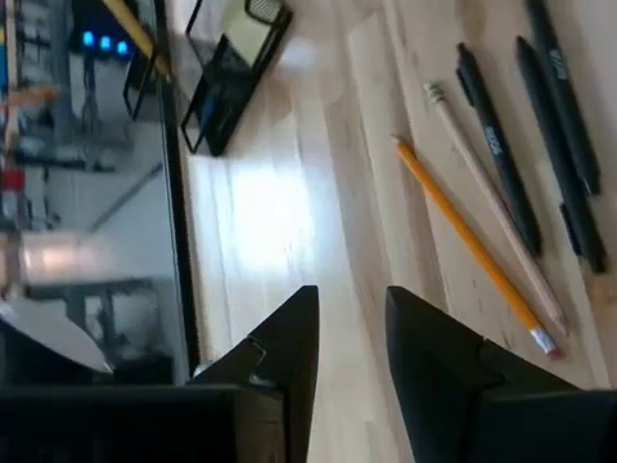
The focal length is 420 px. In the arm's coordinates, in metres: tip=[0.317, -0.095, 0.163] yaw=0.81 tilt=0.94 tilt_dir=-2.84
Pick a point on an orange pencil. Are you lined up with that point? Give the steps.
Orange pencil: at (472, 245)
Where the gripper would land, going straight down: (586, 281)
Offset right in the image ≈ -0.063 m
Offset up in the image ≈ 0.021 m
Image right, in the arm's axes = (cos(yaw), sin(yaw)) = (cos(0.81), sin(0.81)) = (0.689, 0.724)
Image up, in the arm's axes = (-sin(yaw), cos(yaw)) = (-0.724, 0.689)
Move = offset right × image right + offset up × image up = -0.063 × (0.689, 0.724) + 0.021 × (-0.724, 0.689) = (-0.059, -0.031) m
New position = tip + move = (0.317, -0.095) + (-0.059, -0.031) = (0.258, -0.126) m
Length of the move = √((-0.059)² + (-0.031)²) = 0.067 m
Lined up (within 0.02 m)? 0.067 ≥ 0.02, so no
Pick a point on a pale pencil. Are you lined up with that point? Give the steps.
Pale pencil: at (500, 212)
Where the gripper would land, going straight down: (586, 281)
Offset right in the image ≈ -0.044 m
Offset up in the image ≈ 0.040 m
Image right, in the arm's axes = (cos(yaw), sin(yaw)) = (cos(0.81), sin(0.81)) = (0.689, 0.724)
Image up, in the arm's axes = (-sin(yaw), cos(yaw)) = (-0.724, 0.689)
Move = offset right × image right + offset up × image up = -0.044 × (0.689, 0.724) + 0.040 × (-0.724, 0.689) = (-0.059, -0.004) m
New position = tip + move = (0.317, -0.095) + (-0.059, -0.004) = (0.258, -0.099) m
Length of the move = √((-0.059)² + (-0.004)²) = 0.059 m
Lined up (within 0.02 m)? 0.059 ≥ 0.02, so no
